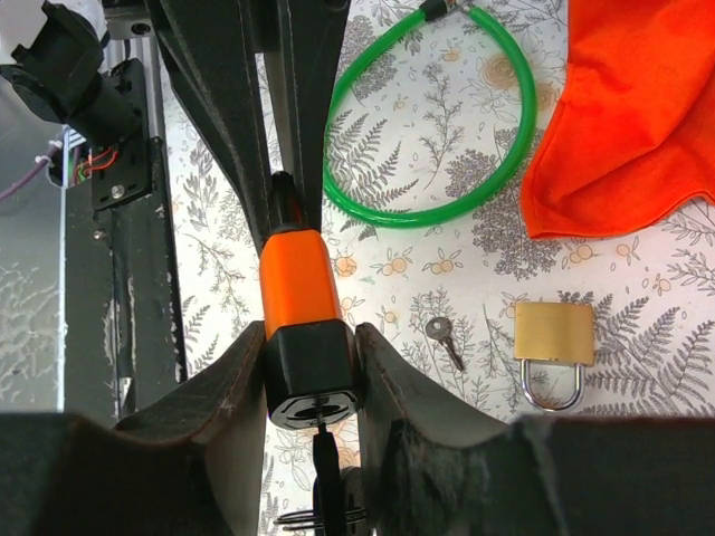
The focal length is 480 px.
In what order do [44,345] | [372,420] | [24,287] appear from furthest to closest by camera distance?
[24,287] > [44,345] > [372,420]

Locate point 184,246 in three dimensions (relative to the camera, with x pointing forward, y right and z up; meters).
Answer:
(0.447, -0.165, 0.021)

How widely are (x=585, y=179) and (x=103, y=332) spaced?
42.5 cm

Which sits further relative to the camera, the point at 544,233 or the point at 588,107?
the point at 588,107

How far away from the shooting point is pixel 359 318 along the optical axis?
0.379 meters

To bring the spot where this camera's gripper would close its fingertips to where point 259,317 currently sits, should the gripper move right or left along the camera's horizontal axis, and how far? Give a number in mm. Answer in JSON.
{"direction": "left", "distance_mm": 69}

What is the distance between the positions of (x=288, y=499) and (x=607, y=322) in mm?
252

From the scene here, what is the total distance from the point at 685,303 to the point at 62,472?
377mm

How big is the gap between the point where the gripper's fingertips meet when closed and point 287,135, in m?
0.059

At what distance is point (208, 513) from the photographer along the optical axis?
0.060 metres

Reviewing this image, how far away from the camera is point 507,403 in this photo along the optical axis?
33.1 cm

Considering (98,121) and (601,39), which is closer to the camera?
(601,39)

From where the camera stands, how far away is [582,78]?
0.392m

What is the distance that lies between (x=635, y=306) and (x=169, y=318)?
36.4 cm

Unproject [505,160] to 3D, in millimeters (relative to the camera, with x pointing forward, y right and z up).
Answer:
(388, 114, 84)

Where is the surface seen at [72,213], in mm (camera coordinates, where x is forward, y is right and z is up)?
(498, -310, 59)

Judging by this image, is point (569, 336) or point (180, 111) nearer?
point (569, 336)

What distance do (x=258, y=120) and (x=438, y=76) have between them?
36.1 centimetres

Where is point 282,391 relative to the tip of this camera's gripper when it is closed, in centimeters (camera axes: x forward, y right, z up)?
(-4.3, -0.3, -0.7)

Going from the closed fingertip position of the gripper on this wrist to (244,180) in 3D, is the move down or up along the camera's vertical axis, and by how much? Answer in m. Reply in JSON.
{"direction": "up", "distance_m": 0.044}

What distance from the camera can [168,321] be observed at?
0.420 metres

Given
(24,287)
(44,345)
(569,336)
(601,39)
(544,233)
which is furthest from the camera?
(24,287)

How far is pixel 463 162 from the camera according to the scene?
0.406 metres

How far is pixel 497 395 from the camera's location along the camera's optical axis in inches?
13.17

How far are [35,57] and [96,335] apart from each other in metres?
0.251

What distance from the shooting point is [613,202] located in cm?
35.8

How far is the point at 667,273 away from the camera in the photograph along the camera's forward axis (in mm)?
338
